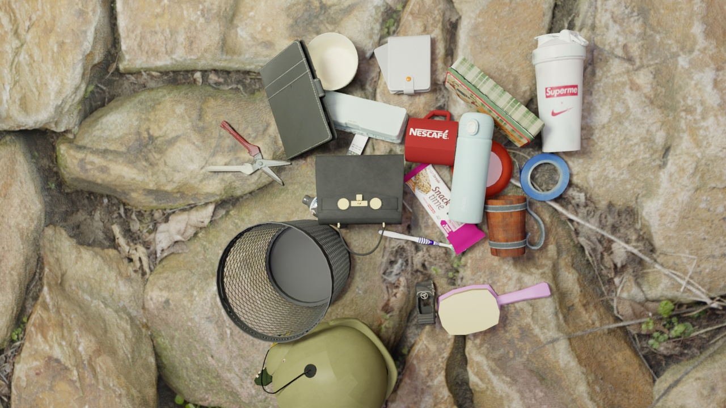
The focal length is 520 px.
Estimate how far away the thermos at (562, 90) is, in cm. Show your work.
Opposite edges: (561, 30), (552, 153)
Physical size parallel to the image plane ~ 23.2 cm
Apparent size = sqrt((561 - 552)**2 + (153 - 30)**2) = 123 px
Distance = focal length * physical size / apparent size = 520 * 23.2 / 123 = 98.1 cm
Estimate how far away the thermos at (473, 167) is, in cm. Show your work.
Opposite edges: (478, 112), (464, 223)
Physical size parallel to the image plane ~ 21.3 cm
Apparent size = sqrt((478 - 464)**2 + (223 - 112)**2) = 112 px
Distance = focal length * physical size / apparent size = 520 * 21.3 / 112 = 98.9 cm
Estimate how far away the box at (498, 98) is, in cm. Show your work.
Opposite edges: (450, 67), (534, 137)
Physical size parallel to the image plane ~ 21.0 cm
Apparent size = sqrt((534 - 450)**2 + (137 - 67)**2) = 109 px
Distance = focal length * physical size / apparent size = 520 * 21.0 / 109 = 100.2 cm
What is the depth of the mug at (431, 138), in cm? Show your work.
Opposite edges: (434, 109), (434, 164)
Physical size parallel to the image plane ~ 11.0 cm
Apparent size = 164 - 109 = 55 px
Distance = focal length * physical size / apparent size = 520 * 11.0 / 55 = 104.0 cm
